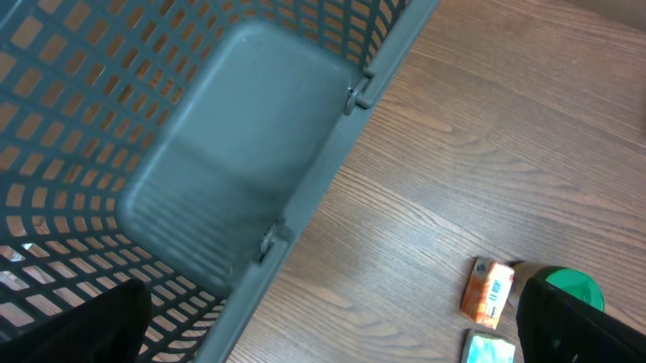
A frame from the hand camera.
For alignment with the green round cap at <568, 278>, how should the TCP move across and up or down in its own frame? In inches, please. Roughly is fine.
Right by 10 in; down by 7 in.
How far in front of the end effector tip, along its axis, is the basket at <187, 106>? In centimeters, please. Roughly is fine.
39 cm.
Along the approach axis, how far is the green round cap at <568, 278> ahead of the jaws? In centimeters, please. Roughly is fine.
20 cm.
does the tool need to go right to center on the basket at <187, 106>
Nope.
